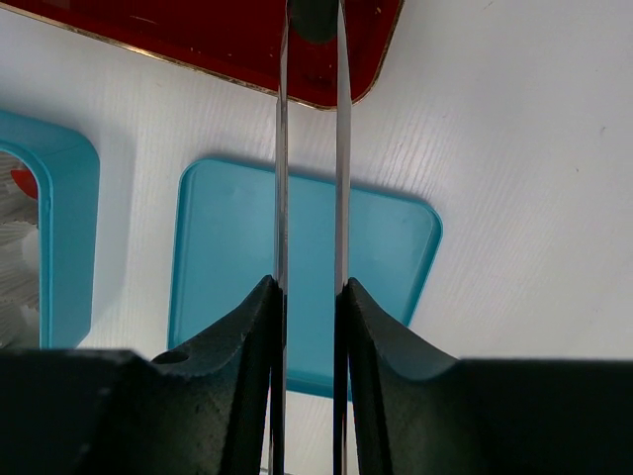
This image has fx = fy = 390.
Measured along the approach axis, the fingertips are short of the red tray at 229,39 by 15.7 cm.
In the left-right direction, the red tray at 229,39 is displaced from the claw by 5.1 cm left.
